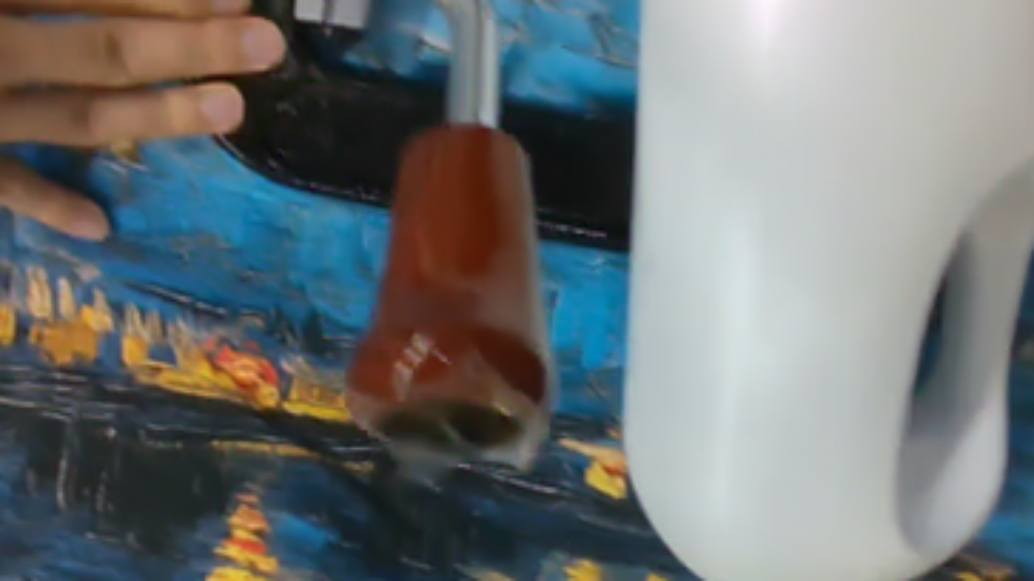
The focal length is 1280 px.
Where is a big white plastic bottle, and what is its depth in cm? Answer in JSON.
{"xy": [841, 209], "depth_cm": 33.5}
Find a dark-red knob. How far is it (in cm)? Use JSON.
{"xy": [451, 291], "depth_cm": 24.6}
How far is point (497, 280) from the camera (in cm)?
25.0
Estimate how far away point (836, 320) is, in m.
0.347
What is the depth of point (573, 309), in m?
0.455
